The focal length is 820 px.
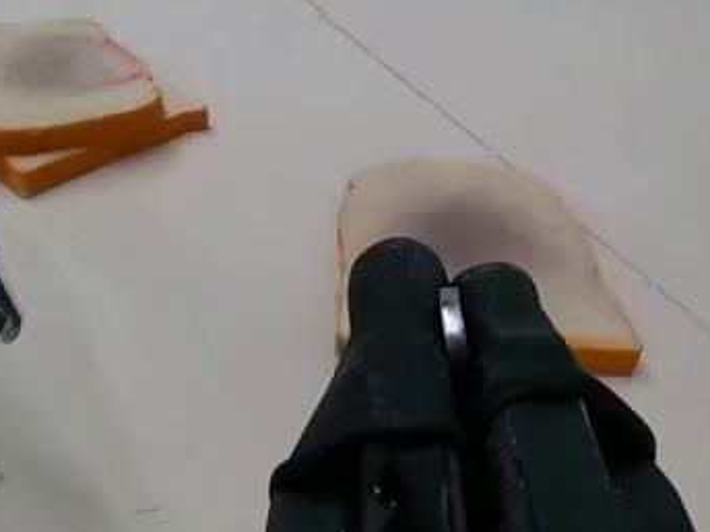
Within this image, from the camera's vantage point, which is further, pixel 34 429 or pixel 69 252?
pixel 69 252

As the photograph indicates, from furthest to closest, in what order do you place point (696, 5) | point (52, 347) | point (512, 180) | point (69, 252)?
1. point (696, 5)
2. point (512, 180)
3. point (69, 252)
4. point (52, 347)

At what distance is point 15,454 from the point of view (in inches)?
9.41

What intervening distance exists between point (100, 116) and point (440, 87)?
221 mm

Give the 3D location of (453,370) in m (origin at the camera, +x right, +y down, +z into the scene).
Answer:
(0.010, 0.010, 0.081)

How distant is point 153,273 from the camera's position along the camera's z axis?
1.043ft

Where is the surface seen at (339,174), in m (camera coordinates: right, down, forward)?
(-0.007, -0.045, 0.398)

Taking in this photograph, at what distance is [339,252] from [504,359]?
256 mm

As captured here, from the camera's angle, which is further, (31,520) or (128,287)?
(128,287)

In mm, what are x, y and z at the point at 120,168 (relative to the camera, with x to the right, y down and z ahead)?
(-111, -47, 384)

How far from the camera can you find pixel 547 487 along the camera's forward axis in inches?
2.40

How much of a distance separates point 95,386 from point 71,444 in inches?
1.00

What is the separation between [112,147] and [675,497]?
35.8 centimetres

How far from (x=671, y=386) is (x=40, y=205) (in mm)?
269

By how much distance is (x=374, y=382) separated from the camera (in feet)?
0.239

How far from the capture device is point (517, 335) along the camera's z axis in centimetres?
8.0

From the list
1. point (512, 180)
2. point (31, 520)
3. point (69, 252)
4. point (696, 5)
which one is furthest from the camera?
point (696, 5)

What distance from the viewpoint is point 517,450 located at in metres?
0.064

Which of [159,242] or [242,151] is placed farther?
[242,151]

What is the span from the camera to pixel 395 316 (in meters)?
0.085

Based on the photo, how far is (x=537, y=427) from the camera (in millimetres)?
67

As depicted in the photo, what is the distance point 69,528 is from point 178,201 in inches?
6.92

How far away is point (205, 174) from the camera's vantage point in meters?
0.386
